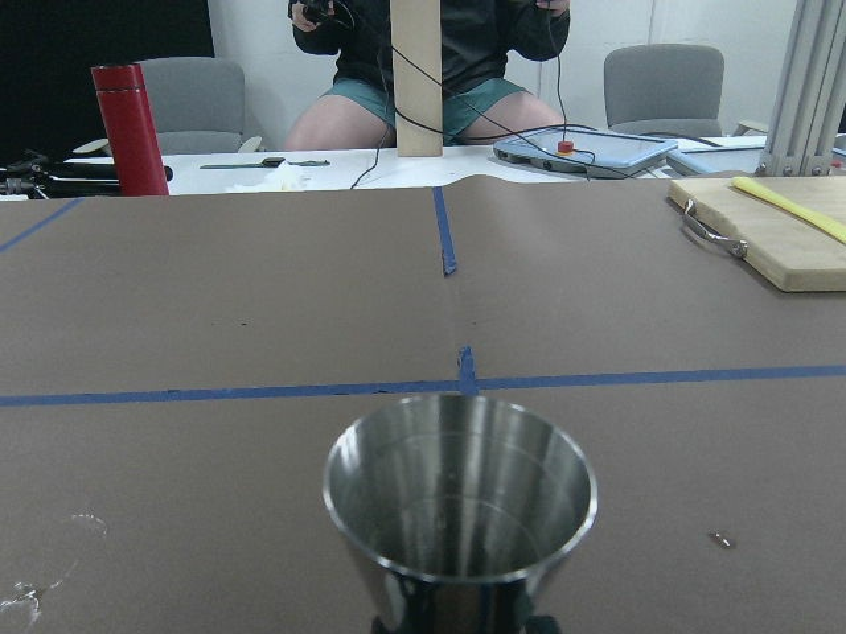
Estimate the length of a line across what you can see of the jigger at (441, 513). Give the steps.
True size ≈ 6.4 cm
Edge pixels: (328, 513), (596, 513)
Size in the image = 596 − 328 = 268 px
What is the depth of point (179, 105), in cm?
217.8
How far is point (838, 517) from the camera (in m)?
0.252
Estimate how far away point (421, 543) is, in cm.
18.1
